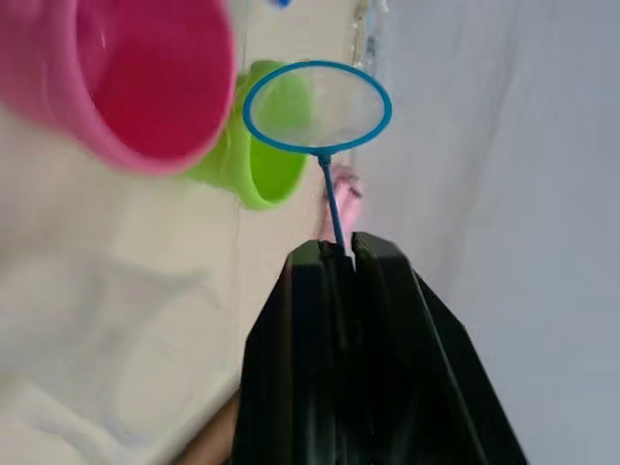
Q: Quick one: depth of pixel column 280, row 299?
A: 7 cm.
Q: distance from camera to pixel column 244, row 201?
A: 30 cm.
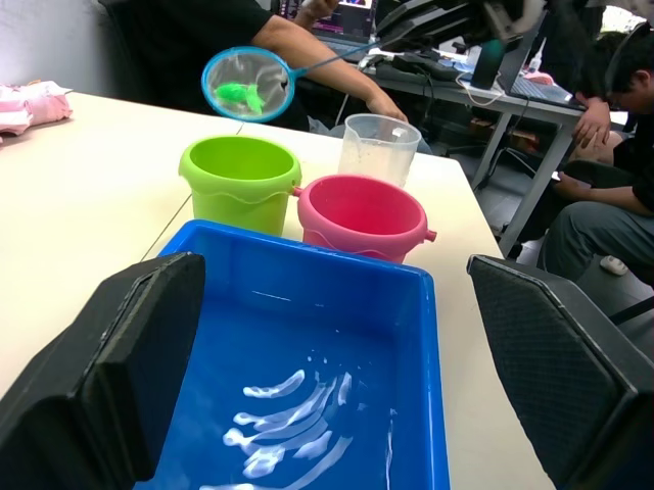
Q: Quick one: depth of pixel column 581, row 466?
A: 6 cm.
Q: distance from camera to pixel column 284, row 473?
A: 23 cm.
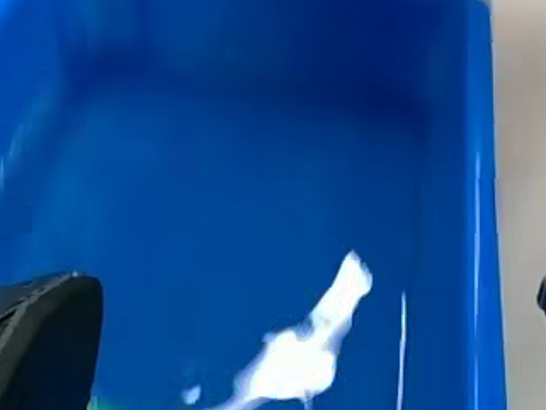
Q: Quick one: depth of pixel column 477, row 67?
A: 26 cm.
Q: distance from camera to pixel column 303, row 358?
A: 22 cm.
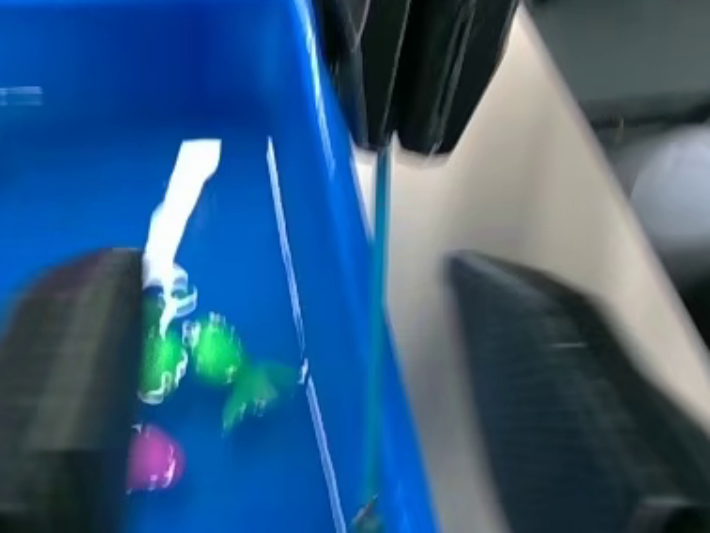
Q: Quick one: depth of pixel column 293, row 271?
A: 26 cm.
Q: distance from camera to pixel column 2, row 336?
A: 7 cm.
